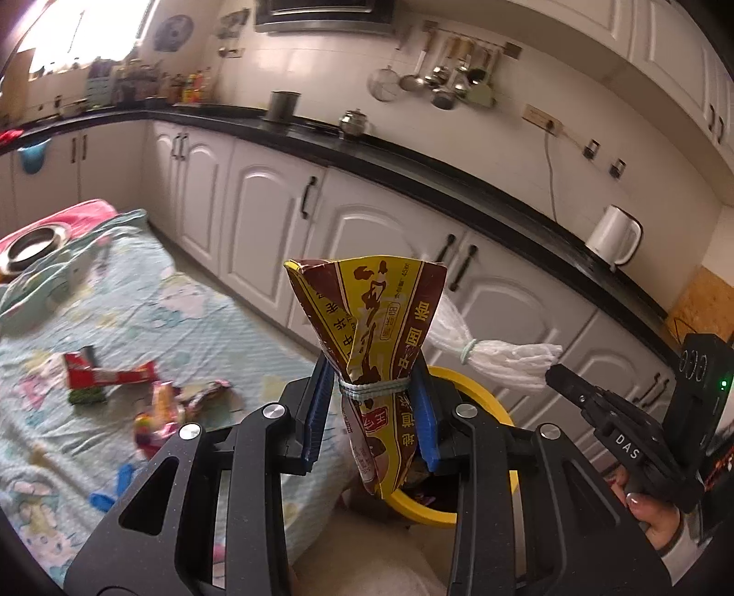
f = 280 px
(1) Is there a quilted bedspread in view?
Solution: yes
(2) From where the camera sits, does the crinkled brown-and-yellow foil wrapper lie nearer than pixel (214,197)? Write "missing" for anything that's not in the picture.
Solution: yes
